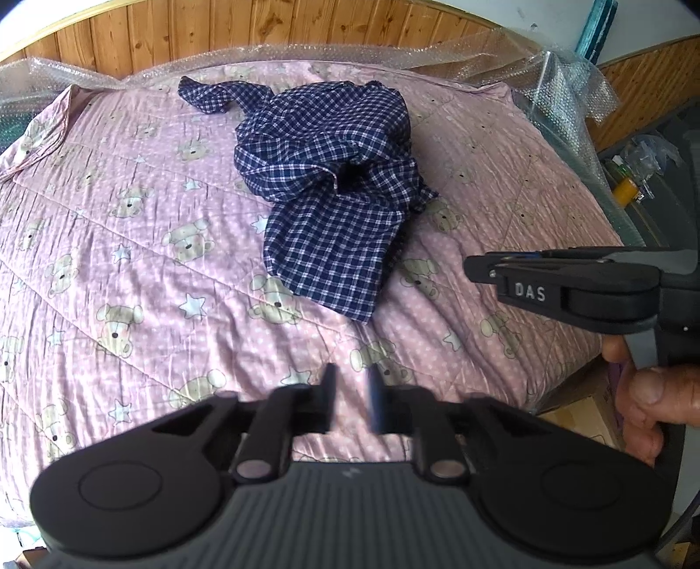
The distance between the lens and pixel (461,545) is 0.04 metres.
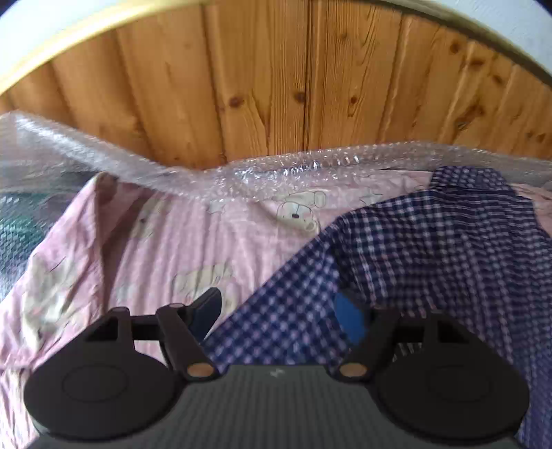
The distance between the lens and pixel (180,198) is 0.27 metres.
